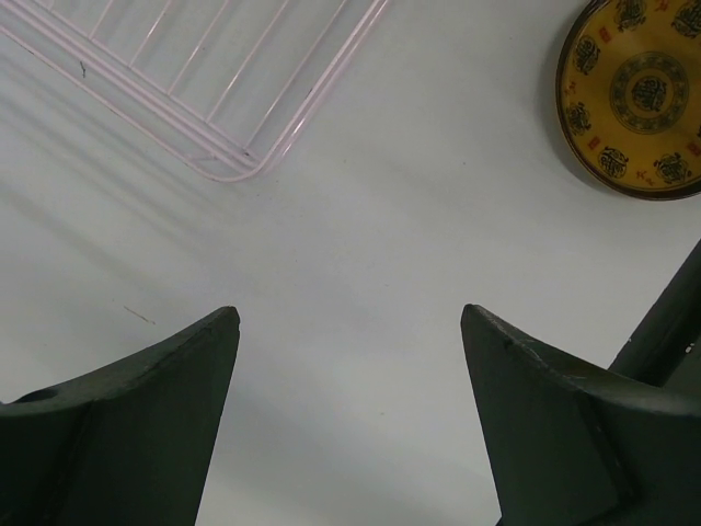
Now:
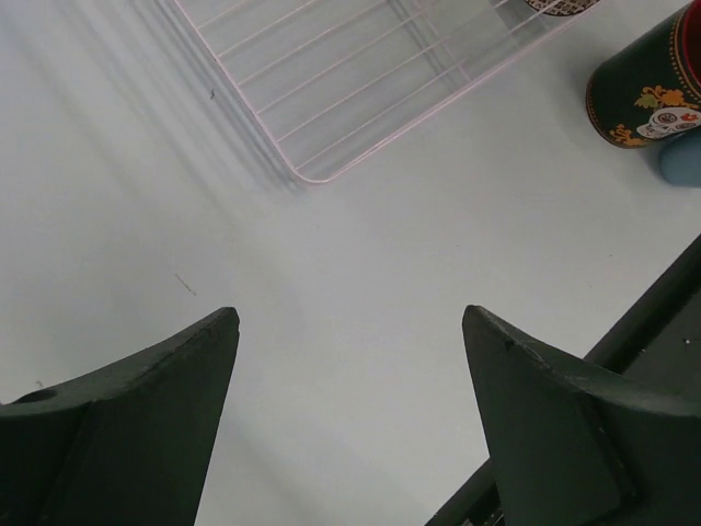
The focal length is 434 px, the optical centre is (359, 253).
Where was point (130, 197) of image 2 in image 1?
[45, 240]
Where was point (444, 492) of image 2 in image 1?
hidden
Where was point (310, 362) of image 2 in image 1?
[311, 370]
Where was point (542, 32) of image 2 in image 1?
out of view
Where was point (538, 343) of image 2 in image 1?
on the gripper
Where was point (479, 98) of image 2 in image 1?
out of view
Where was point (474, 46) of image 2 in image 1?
out of view
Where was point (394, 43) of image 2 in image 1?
out of view
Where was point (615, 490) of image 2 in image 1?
on the gripper
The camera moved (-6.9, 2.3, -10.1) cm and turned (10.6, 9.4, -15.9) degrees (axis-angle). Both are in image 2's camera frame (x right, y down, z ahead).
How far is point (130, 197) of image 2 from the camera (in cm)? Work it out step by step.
In image 1: (45, 240)
Lens distortion: too large to triangulate
Estimated depth ≈ 36.0 cm
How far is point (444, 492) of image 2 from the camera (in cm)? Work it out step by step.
In image 1: hidden, so can't triangulate
Estimated depth ≈ 39.6 cm
